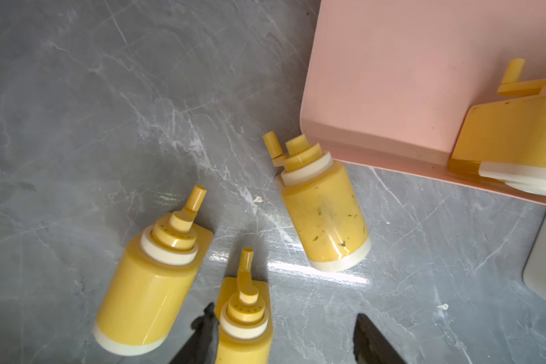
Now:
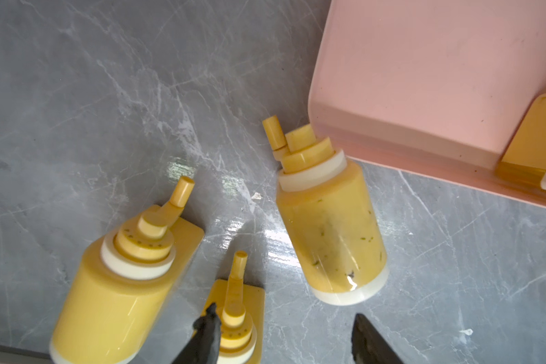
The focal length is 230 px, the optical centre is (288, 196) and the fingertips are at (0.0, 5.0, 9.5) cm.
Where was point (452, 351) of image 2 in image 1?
[433, 326]
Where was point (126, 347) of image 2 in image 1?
[160, 328]
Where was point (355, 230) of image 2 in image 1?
[344, 209]
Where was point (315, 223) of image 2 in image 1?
[313, 206]
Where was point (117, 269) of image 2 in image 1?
[156, 256]
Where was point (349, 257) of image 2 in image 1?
[340, 230]
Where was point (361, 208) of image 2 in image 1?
[346, 193]
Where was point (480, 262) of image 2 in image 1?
[446, 243]
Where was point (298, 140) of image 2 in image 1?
[295, 146]
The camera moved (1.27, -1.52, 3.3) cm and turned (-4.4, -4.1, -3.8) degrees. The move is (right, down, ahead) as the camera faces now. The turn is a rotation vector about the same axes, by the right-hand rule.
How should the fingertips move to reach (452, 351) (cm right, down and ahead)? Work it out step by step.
In image 1: (433, 326)
Lens distortion: small
Corrected for the turn = (433, 326) rotated by (4.4, 4.1, 3.8) degrees = (442, 319)
Shift in y = 319 - 351 = -32 px
Pixels from centre = 319 - 196 = 123 px
Depth = (focal length * move down - pixels from centre * move ahead) / shift = (230 * (-1.52) - 123 * 3.3) / (-32) = (-349.6 - 405.9) / (-32) = -755.5 / (-32) = 23.6 cm
Right of the camera ~ 16.8 cm
Down from the camera ~ 14.9 cm
From the fingertips = (right, down, depth) - fingertips = (16.8, 14.9, 23.6) - (0.0, 5.0, 9.5) = (16.8, 9.9, 14.1) cm
Between the fingers? no
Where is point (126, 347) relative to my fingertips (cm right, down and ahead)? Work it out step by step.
In image 1: (160, 328)
Lens distortion: small
Corrected for the turn = (160, 328) rotated by (4.4, 4.1, 3.8) degrees = (178, 294)
Shift in y = 294 - 347 = -53 px
Pixels from centre = 294 - 196 = 98 px
Depth = (focal length * move down - pixels from centre * move ahead) / shift = (230 * (-1.52) - 98 * 3.3) / (-53) = (-349.6 - 323.4) / (-53) = -673 / (-53) = 12.7 cm
Right of the camera ~ -9.0 cm
Down from the camera ~ 7.8 cm
From the fingertips = (right, down, depth) - fingertips = (-9.0, 7.8, 12.7) - (0.0, 5.0, 9.5) = (-9.0, 2.8, 3.2) cm
Between the fingers? no
